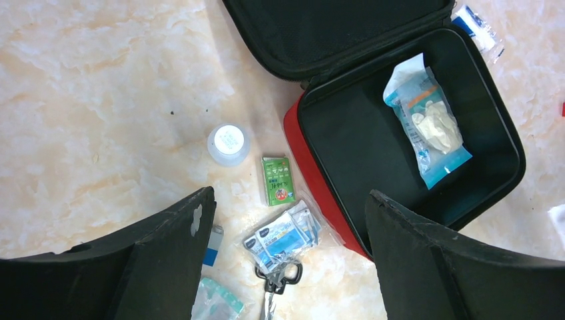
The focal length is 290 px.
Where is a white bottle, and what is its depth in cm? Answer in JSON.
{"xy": [228, 139], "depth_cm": 27.9}
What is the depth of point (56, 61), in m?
0.341
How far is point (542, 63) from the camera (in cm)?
48.6
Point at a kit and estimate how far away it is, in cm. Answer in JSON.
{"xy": [330, 45], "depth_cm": 31.7}
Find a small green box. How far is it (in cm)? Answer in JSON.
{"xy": [279, 186], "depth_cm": 36.7}
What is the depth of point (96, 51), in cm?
35.0
